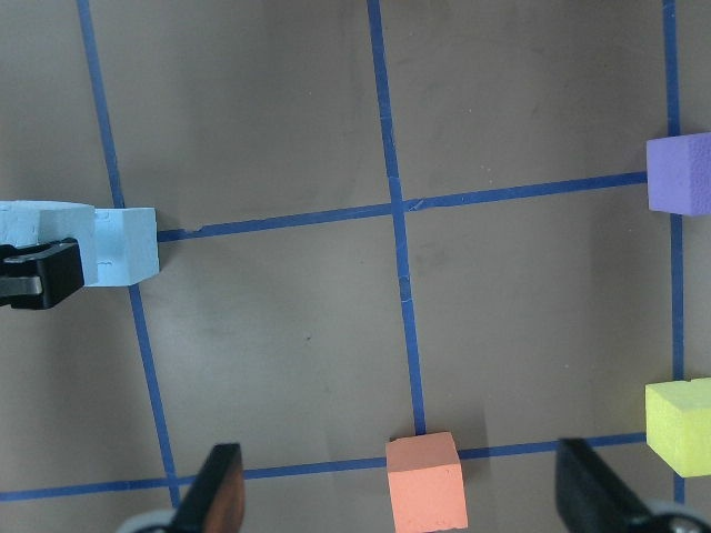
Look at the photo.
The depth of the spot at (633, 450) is 18.9 inches.
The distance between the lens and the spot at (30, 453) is 20.0 inches.
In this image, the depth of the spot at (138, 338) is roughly 19.0 inches.
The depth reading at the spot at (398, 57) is 17.0 inches.
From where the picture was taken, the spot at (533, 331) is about 18.3 inches away.
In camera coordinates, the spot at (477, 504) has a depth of 19.5 inches.
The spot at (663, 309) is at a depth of 18.0 inches.
